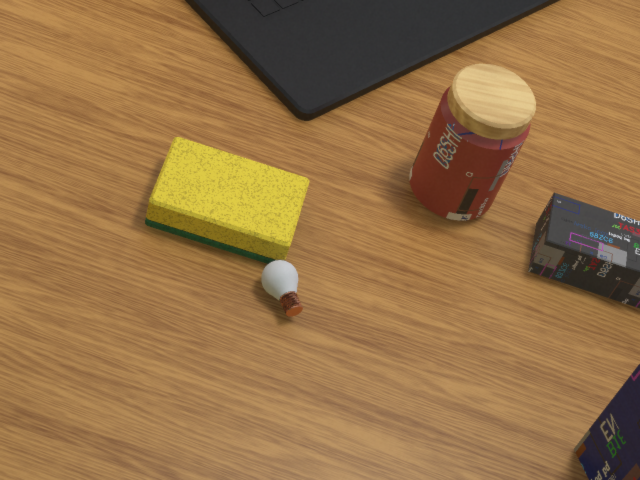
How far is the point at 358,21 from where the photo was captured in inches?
40.48

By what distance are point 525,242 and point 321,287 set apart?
0.161 metres

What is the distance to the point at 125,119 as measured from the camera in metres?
0.930

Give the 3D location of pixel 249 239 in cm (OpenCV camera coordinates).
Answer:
(-4.6, 0.0, 86.5)

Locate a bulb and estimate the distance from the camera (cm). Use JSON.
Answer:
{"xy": [282, 285], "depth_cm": 84.9}

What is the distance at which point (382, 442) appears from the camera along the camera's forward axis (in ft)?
2.685

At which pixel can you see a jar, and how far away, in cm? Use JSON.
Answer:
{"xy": [472, 141], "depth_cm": 87.5}

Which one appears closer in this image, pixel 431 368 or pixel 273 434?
pixel 273 434

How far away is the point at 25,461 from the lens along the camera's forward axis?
758 mm

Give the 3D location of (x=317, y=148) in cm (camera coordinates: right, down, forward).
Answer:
(-0.2, -6.6, 95.4)

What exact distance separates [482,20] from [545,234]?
0.755 feet

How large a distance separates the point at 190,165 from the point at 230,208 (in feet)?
0.139

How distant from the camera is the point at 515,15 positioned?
1.077 metres

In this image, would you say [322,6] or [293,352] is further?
[322,6]

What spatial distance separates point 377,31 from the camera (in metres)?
1.026

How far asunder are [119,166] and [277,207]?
11.5cm

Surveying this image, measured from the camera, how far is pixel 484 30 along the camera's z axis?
1.058 metres

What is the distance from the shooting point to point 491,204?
0.945m
